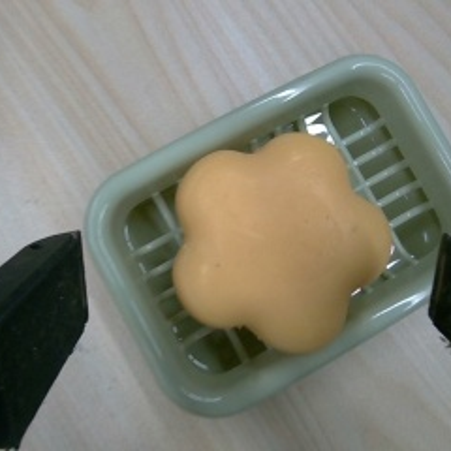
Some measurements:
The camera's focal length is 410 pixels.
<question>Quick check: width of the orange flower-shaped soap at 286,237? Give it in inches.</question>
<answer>around 2.3in</answer>
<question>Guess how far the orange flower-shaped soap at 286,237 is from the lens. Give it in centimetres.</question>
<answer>around 11.2cm</answer>
